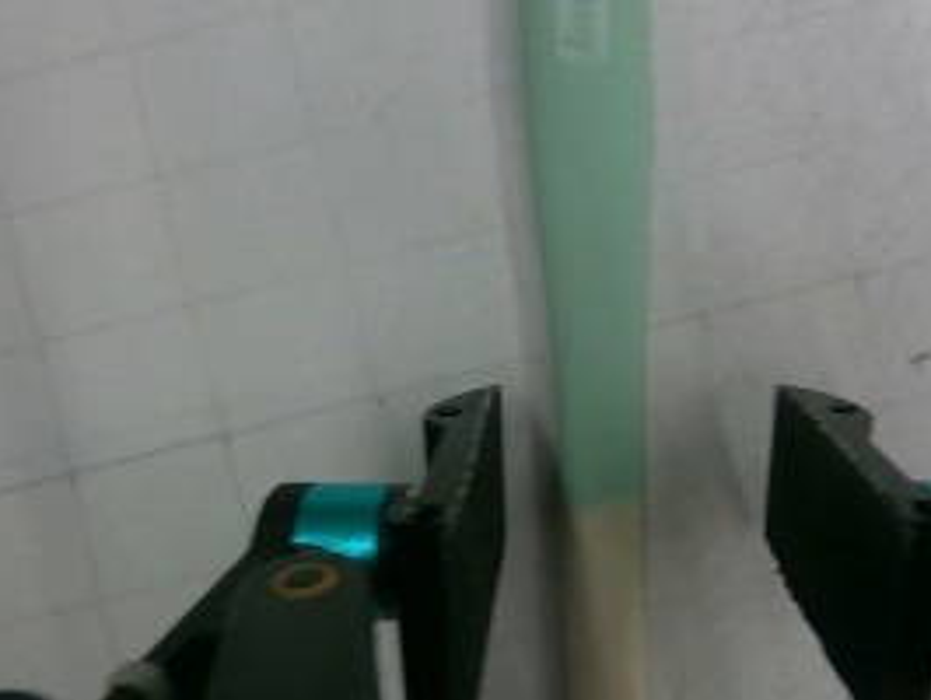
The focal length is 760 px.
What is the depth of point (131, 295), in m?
0.112
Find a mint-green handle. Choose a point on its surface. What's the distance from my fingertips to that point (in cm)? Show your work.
Where the fingertips would meet: pixel (619, 463), depth ~ 11.2 cm
Mint-green handle: pixel (589, 57), depth ~ 11.2 cm
Forward = object depth - fingertip depth = 11.2 - 11.2 = 0.0 cm
Right of the fingertips ~ -0.4 cm
Down from the fingertips ~ -6.0 cm
Straight-line distance = sqrt(forward**2 + right**2 + down**2) = sqrt(0.0**2 + (-0.4)**2 + (-6.0)**2) = 6.0 cm
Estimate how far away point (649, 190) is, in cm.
11.2
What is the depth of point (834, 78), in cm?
11.3
